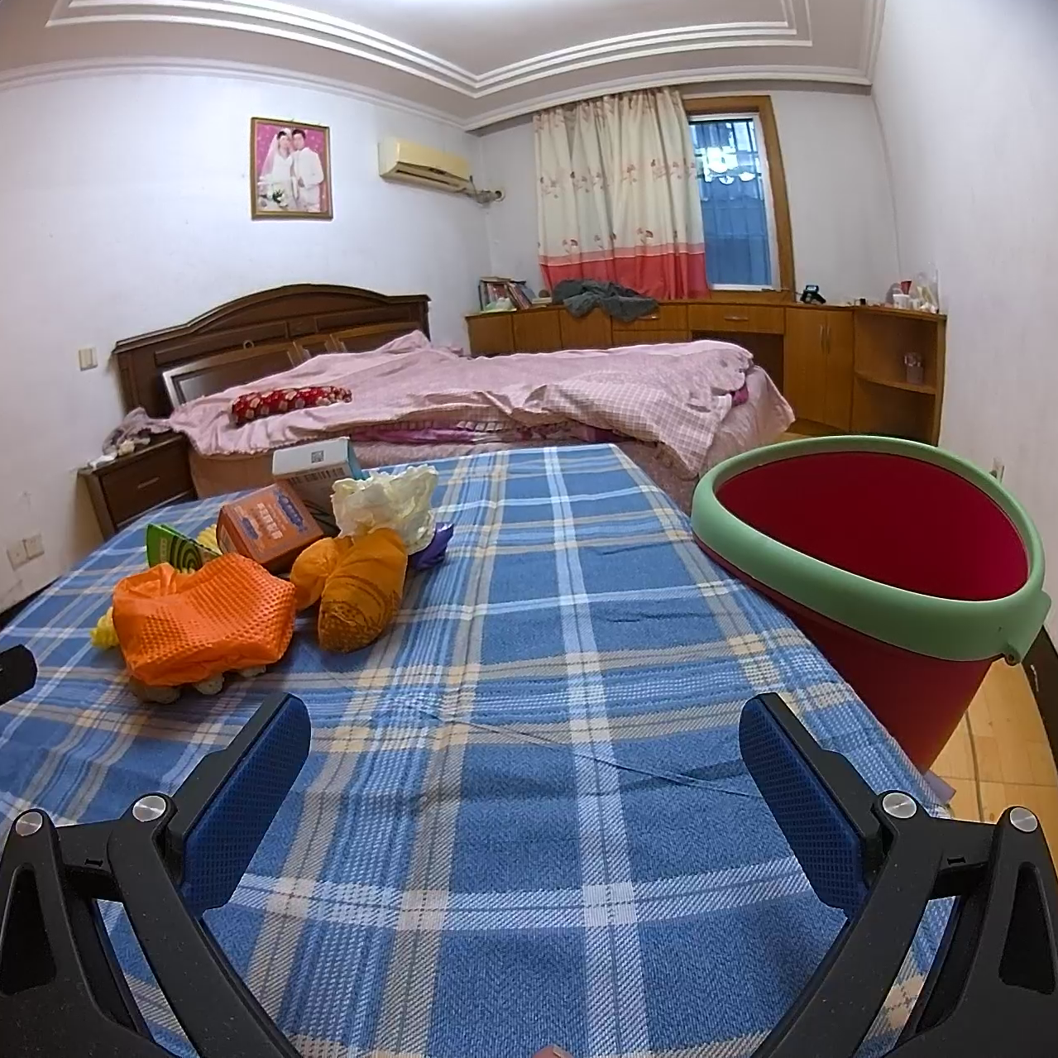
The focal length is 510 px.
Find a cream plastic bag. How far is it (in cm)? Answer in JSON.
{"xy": [385, 500], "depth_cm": 23.3}
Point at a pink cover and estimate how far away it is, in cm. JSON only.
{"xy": [671, 394], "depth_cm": 88.2}
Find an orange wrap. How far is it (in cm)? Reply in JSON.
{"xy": [225, 615], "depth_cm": 20.0}
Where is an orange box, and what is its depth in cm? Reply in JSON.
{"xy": [266, 525], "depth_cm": 25.6}
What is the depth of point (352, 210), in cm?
243.1
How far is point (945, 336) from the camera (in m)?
1.53
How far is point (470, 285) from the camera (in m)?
3.53
